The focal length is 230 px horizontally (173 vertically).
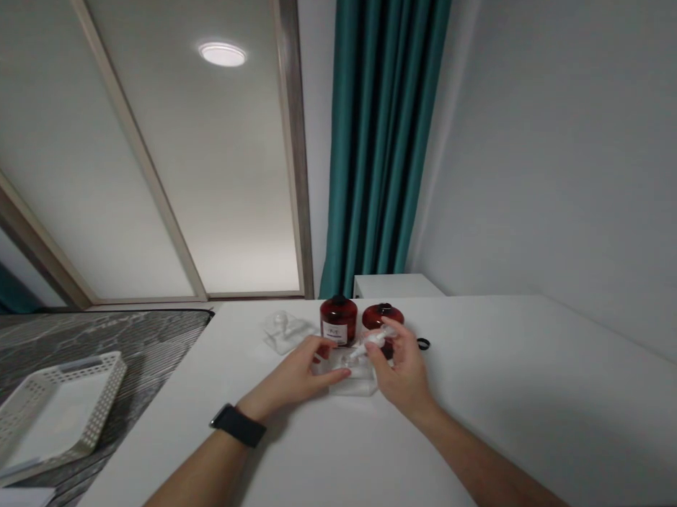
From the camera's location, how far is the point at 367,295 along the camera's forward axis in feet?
3.859

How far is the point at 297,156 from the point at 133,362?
1.234 meters

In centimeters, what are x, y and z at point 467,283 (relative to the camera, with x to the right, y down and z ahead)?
(65.6, 20.6, 120.5)

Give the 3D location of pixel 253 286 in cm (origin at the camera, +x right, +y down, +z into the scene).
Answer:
(-68.8, 36.0, 178.1)

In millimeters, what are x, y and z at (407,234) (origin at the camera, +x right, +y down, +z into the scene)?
(378, -138, 1288)

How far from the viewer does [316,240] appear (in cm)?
137.0

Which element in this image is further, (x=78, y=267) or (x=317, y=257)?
(x=78, y=267)

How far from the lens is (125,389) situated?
0.542 meters

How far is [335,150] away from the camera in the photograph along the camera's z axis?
100.6cm

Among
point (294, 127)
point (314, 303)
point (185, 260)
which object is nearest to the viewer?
point (314, 303)

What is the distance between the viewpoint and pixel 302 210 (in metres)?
1.306

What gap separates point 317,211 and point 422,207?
625mm

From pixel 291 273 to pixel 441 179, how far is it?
125.0cm

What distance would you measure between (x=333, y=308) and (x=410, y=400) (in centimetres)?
20.5

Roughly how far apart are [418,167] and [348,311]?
97.1 centimetres

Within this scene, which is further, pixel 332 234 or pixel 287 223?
pixel 287 223

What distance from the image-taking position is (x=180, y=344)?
0.697 m

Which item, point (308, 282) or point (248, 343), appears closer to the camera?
point (248, 343)

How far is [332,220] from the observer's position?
1.221 metres

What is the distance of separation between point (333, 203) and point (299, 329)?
85.9 cm

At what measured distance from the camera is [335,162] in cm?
103.5

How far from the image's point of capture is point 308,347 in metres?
0.354

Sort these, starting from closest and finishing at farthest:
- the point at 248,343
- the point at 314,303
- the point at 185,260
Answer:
the point at 248,343, the point at 314,303, the point at 185,260
